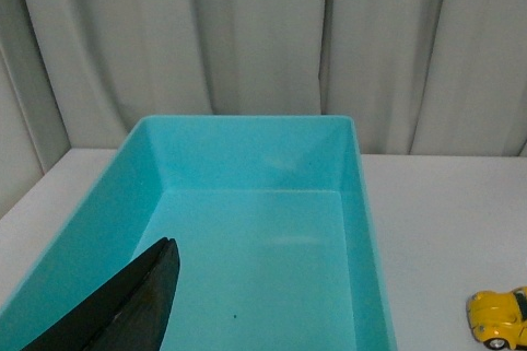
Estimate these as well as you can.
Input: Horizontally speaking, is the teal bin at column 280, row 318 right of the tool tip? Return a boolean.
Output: False
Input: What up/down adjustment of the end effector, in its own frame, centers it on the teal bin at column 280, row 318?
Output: Down 24.4 cm
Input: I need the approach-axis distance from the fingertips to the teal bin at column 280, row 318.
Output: 17.4 cm
